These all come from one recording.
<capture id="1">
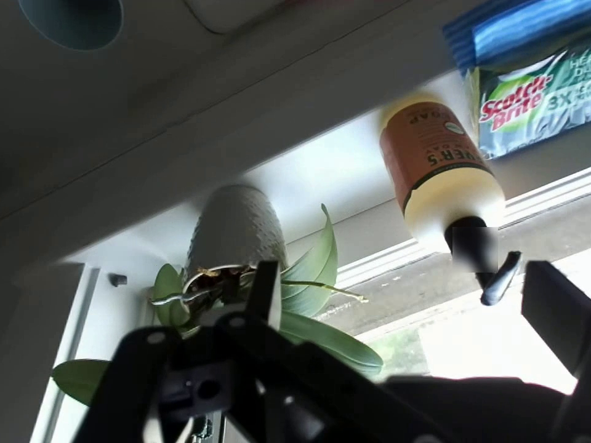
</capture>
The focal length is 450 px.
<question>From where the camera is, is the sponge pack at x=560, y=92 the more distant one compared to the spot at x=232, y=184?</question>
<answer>Nope</answer>
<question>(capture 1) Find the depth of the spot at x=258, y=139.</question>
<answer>Roughly 40.7 cm</answer>
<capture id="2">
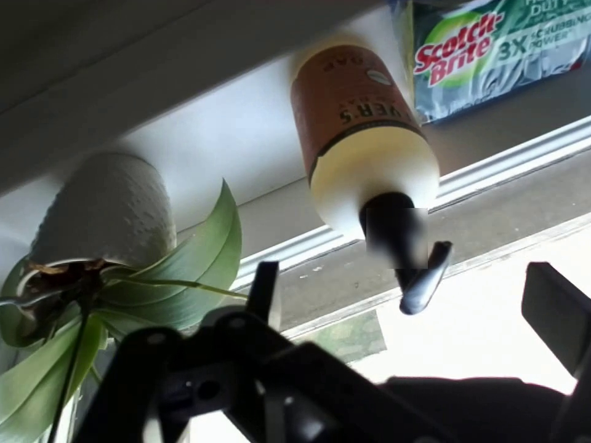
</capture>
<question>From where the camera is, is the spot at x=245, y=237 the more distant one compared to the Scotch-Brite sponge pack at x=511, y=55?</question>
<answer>Yep</answer>
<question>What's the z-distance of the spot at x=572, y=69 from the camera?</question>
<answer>Roughly 31.4 cm</answer>
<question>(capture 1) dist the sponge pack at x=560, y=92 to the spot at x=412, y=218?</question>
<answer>Roughly 16.4 cm</answer>
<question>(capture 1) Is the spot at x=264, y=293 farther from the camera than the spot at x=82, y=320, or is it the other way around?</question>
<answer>The spot at x=82, y=320</answer>
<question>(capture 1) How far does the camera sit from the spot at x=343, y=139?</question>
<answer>Roughly 38.3 cm</answer>
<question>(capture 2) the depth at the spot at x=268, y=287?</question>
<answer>Roughly 13.5 cm</answer>
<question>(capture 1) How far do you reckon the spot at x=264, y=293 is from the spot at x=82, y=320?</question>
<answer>Roughly 36.6 cm</answer>
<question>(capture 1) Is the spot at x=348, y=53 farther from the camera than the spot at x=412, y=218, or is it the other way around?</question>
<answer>The spot at x=348, y=53</answer>
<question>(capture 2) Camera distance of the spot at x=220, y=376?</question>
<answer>Roughly 11.5 cm</answer>
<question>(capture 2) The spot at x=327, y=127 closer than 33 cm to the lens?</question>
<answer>Yep</answer>
